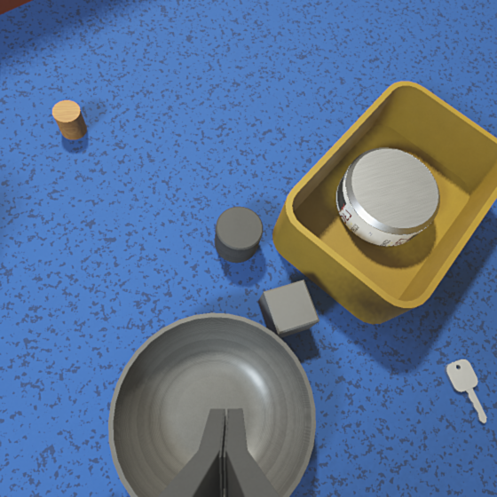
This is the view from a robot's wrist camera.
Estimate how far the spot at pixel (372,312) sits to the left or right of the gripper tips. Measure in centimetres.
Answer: 10.6 right
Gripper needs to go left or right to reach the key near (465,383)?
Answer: right
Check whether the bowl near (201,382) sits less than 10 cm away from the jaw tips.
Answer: no
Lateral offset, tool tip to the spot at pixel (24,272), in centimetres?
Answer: 17.0 left
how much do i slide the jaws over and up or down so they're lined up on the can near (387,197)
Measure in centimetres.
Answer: 12.7 right, then 8.1 up
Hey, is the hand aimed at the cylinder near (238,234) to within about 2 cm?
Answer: no
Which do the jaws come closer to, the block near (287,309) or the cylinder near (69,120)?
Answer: block
